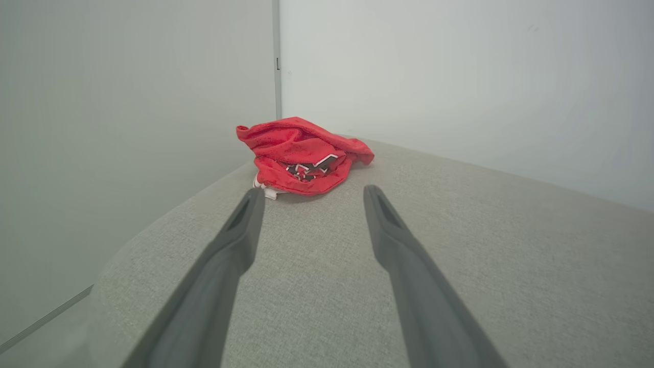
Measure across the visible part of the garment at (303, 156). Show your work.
Actual span ≈ 17.5 cm
Endpoints: (255, 164), (367, 146)
Span in pixels = √((367 - 255)² + (164 - 146)²) = 113 px
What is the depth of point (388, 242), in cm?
7.7
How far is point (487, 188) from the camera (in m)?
0.39
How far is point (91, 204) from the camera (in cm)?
45.8
